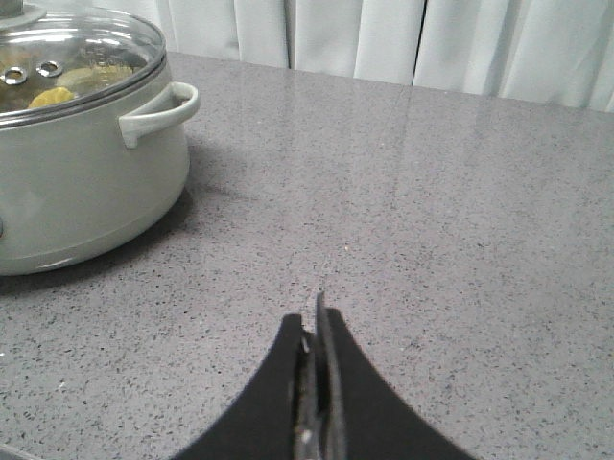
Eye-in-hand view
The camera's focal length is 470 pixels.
Looking at the point at (479, 120) and the point at (284, 443), the camera sits closer to the point at (284, 443).
Looking at the point at (488, 296) and the point at (374, 30), the camera sits closer to the point at (488, 296).
Looking at the point at (285, 144) and the point at (169, 232), the camera sits closer to the point at (169, 232).
The camera sees the point at (519, 299) at a depth of 37 centimetres.
